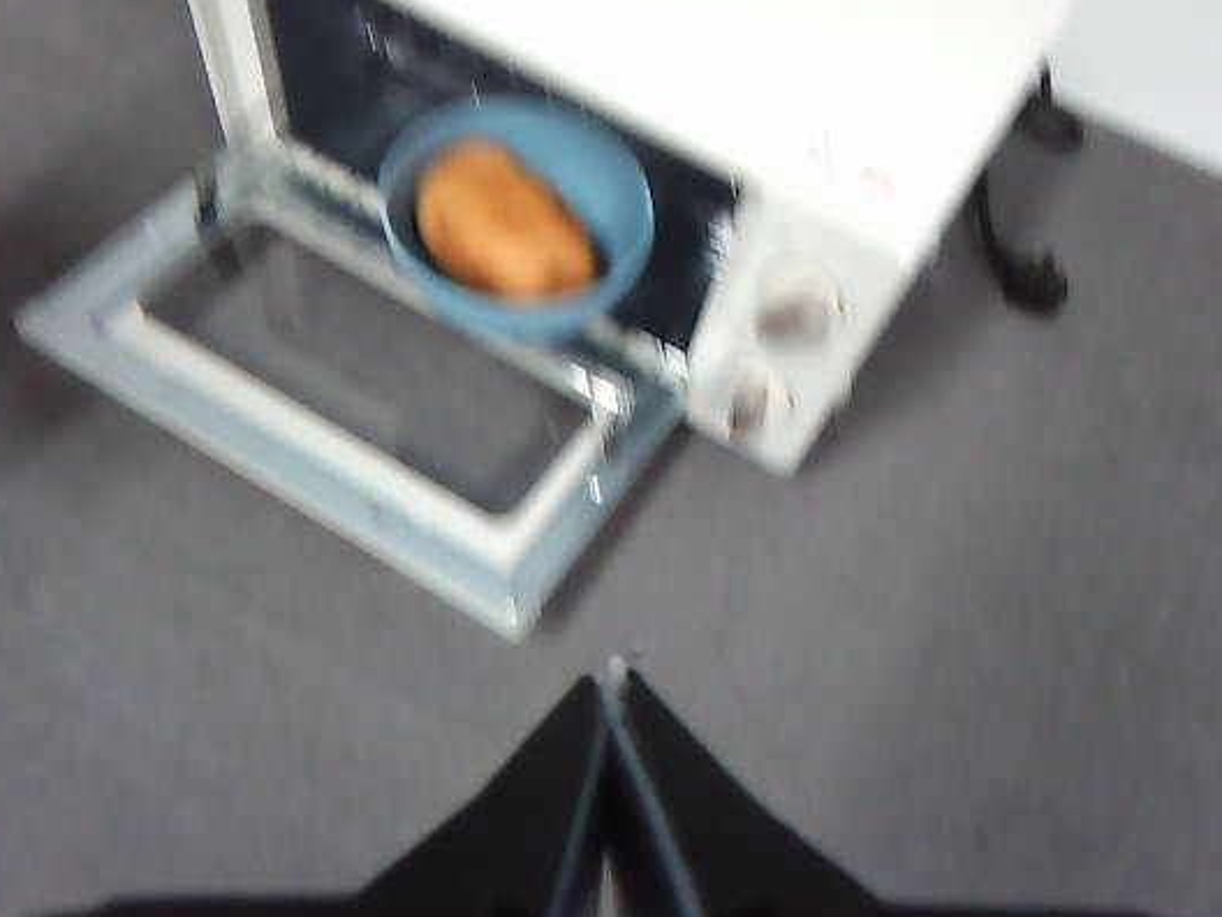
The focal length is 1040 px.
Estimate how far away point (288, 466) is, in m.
0.492
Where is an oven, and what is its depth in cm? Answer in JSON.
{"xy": [785, 63], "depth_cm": 42.4}
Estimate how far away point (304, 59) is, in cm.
54.1
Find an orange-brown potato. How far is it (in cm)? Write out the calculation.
Position in the image: (503, 221)
Opposite edges: (430, 162), (564, 296)
Size in pixels = √((564 - 430)² + (296 - 162)²) = 190 px
Real size ≈ 8.6 cm
Distance = focal length × real size / size in pixels = 1040 × 8.6 / 190 = 47.1 cm
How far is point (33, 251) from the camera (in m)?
0.577
